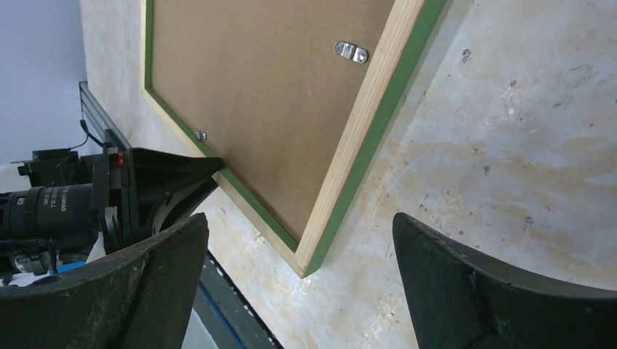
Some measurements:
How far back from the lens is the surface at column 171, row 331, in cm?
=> 10.7 cm
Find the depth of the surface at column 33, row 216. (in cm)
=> 20.5 cm
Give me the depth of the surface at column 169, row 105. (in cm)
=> 37.4 cm
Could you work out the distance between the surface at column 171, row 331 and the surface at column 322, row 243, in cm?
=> 13.6 cm
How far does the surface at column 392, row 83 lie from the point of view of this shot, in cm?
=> 16.3 cm
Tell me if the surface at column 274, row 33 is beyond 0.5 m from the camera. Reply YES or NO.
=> NO
